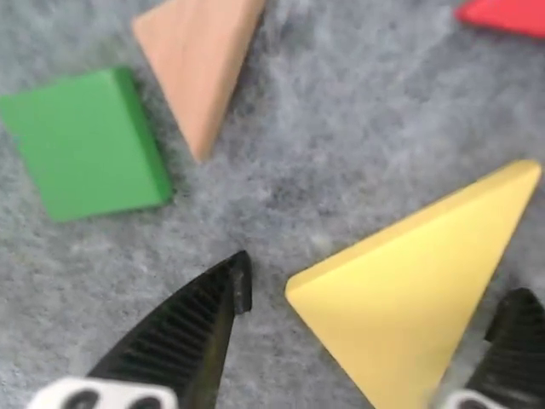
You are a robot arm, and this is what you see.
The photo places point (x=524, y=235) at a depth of 103 millimeters.
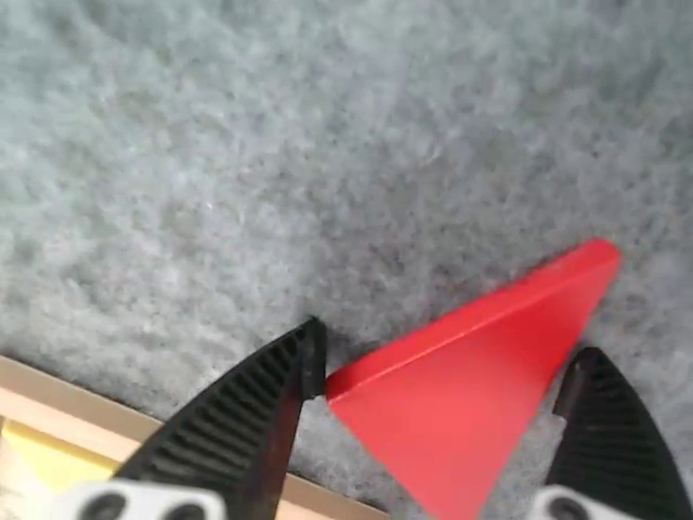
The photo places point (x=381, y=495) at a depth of 162 millimeters.
